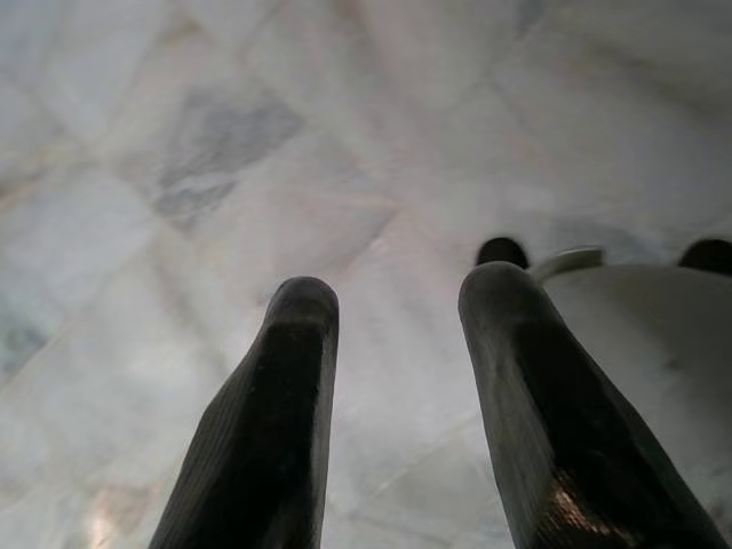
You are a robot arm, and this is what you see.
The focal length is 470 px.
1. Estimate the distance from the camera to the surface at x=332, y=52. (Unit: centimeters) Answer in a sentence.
The camera is 60.6 cm from the surface at x=332, y=52.
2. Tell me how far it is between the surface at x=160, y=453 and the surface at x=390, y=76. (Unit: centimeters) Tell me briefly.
64.0 cm or so.
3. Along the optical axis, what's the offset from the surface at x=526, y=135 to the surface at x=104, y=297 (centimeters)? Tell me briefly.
Approximately 13.4 cm.
